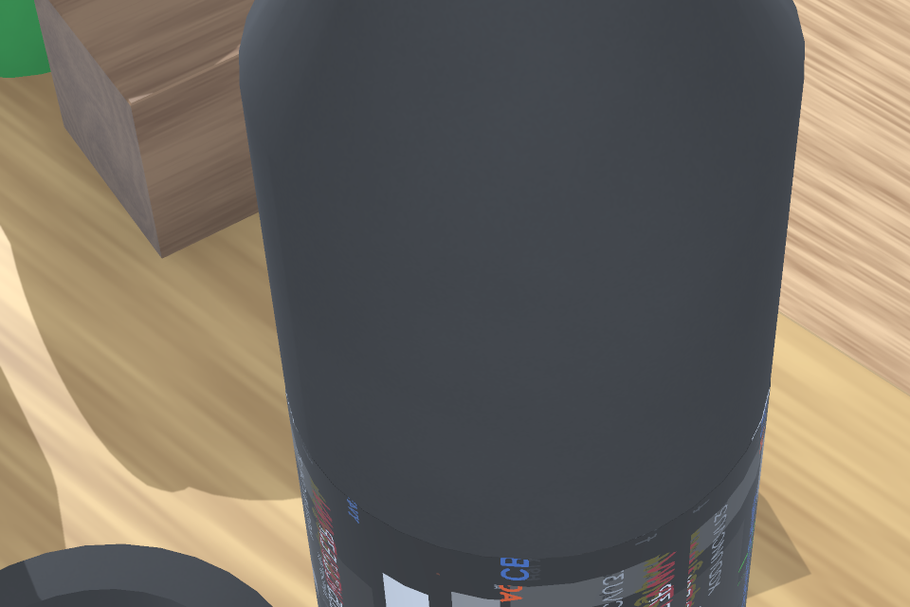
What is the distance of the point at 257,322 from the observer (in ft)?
2.067

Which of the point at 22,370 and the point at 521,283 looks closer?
the point at 521,283

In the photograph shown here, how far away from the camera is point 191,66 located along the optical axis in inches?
23.88

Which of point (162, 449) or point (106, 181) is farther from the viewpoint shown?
point (106, 181)

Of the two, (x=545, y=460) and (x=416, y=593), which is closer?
(x=545, y=460)

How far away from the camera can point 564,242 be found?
1.095 ft

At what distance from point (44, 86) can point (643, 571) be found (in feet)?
1.124

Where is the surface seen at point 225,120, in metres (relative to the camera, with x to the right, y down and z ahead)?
(-0.061, -0.049, 0.622)

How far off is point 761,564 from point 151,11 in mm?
216

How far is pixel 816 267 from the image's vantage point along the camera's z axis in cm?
167.4

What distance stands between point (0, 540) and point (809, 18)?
4.398ft

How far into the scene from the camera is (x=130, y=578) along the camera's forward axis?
52.2 centimetres

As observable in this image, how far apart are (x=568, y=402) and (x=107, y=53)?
0.284 meters

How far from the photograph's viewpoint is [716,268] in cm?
35.3

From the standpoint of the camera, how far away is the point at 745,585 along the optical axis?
457 mm

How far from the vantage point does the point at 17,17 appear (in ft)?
2.216

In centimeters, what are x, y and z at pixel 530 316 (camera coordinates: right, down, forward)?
(1.1, 0.2, 34.4)
